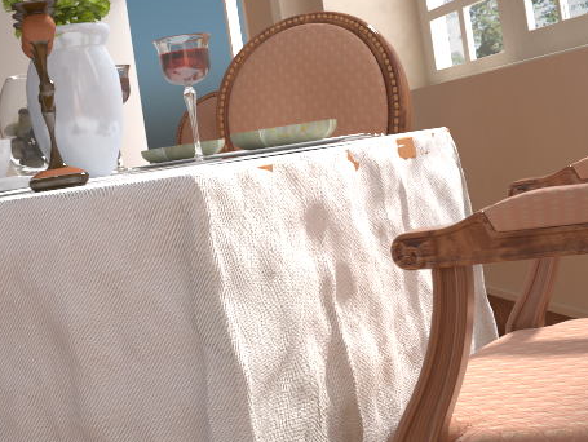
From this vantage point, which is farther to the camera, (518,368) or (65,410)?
(518,368)

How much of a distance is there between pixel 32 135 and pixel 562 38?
2085 mm

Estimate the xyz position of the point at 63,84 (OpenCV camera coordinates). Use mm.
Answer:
(-254, -151, 1250)

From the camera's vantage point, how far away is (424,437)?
37.9 inches

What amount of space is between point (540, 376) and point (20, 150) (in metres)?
0.66

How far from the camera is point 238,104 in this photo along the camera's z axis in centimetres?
220

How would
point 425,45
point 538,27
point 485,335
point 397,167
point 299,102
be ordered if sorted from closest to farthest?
point 397,167 → point 485,335 → point 299,102 → point 538,27 → point 425,45

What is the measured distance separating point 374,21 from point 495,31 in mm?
729

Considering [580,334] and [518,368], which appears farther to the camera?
[580,334]

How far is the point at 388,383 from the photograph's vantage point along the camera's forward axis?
1181 mm

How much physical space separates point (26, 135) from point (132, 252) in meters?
0.54

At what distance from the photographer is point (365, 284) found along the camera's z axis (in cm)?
114

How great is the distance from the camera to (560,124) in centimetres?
289

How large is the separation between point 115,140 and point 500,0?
7.92ft

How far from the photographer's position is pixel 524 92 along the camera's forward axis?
10.1 ft

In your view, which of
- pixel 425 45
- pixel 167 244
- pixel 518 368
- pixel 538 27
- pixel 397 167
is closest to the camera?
pixel 167 244

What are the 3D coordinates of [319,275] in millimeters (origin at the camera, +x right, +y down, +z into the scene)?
(23, 49, 1051)

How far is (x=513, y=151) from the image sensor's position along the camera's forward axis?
3203mm

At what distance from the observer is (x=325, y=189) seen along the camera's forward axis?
1.06 m

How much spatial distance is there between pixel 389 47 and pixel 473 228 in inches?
48.5

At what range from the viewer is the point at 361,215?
1.16 metres

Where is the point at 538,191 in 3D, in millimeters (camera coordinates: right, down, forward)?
(189, -23, 902)

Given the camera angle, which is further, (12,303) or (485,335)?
(485,335)
